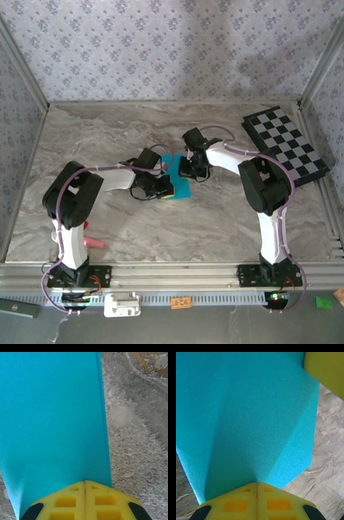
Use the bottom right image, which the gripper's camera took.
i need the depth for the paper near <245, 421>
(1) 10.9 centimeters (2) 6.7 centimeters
(2)
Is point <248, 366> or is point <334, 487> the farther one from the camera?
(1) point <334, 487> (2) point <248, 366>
(1)
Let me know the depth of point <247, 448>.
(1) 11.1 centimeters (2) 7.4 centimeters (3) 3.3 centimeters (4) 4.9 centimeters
(2)
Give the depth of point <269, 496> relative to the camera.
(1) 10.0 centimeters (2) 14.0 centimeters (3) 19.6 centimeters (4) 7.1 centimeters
(4)
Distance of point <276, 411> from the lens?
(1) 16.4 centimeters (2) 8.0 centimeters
(2)
